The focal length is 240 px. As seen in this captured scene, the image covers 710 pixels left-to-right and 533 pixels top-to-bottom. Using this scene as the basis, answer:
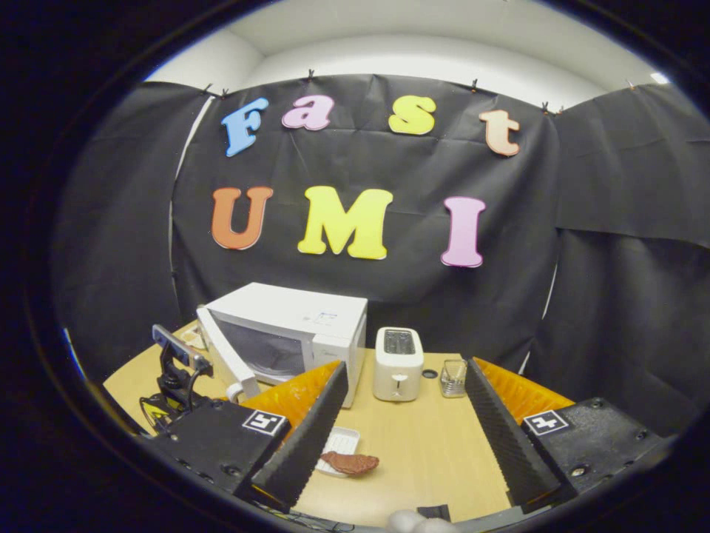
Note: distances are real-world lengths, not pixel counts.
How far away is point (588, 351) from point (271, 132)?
163.2 centimetres

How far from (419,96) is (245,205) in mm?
951

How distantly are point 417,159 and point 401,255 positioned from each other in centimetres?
45.5

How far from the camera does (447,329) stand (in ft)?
2.97

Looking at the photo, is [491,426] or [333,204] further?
[333,204]

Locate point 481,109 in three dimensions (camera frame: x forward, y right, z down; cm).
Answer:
(74.4, 52.6, -83.8)

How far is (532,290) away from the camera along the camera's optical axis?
79.5 centimetres

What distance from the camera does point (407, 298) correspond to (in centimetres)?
91.3

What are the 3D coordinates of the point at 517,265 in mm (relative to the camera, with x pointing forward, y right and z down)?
(810, 662, -9)

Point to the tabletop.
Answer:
[426,451]

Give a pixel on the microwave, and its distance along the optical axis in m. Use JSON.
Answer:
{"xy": [292, 334], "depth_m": 0.505}

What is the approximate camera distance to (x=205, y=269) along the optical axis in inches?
38.73

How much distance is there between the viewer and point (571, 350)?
0.56m

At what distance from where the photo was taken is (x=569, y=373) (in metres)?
0.53

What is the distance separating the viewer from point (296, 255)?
3.092 ft

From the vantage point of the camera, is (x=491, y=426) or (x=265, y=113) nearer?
(x=491, y=426)

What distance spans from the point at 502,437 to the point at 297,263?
3.081ft

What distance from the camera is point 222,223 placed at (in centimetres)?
95.2

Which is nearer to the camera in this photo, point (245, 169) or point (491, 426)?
point (491, 426)
